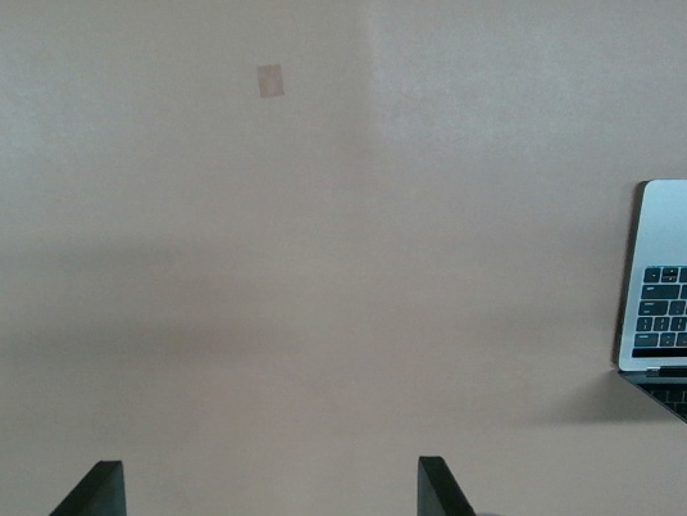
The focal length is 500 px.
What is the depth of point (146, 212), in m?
0.515
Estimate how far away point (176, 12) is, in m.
0.469
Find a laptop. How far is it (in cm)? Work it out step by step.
Pixel: (664, 333)
Edge pixels: (663, 180), (663, 404)
Span in the image = 404 - 180 = 224 px
Real span ≈ 22.7 cm
Distance = focal length * real span / span in the image = 500 * 22.7 / 224 = 50.7 cm
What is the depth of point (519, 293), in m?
0.537
